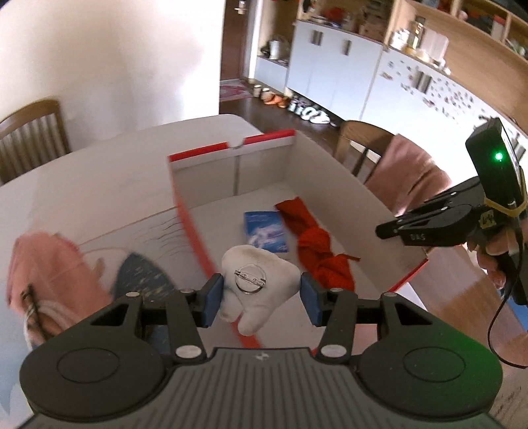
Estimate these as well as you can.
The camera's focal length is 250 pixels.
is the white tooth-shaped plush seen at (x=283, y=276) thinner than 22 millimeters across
no
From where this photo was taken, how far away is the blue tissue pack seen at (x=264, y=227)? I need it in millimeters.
around 337 millimeters
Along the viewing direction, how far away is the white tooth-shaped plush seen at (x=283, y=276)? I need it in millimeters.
around 142 millimeters
